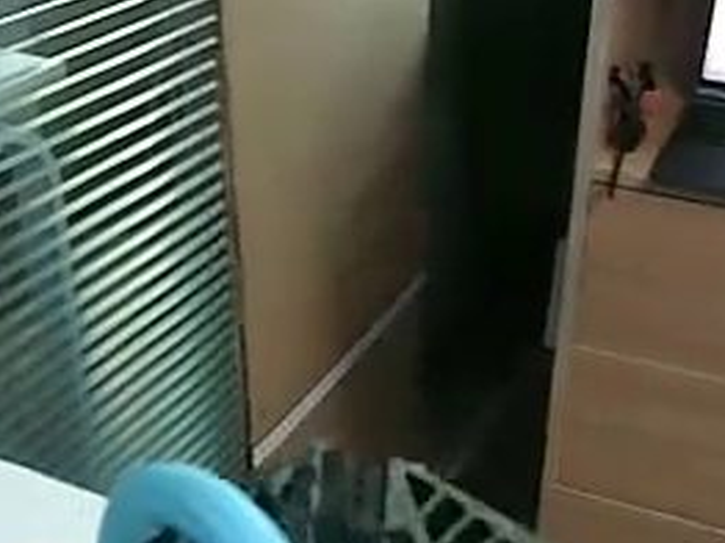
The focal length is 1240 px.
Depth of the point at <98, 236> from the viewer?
around 106.5 cm

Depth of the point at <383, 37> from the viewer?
around 139.2 cm

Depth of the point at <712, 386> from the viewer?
around 120.5 cm

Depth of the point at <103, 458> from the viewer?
around 113.7 cm

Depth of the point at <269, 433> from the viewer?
around 133.0 cm

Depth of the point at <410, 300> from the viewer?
around 159.7 cm

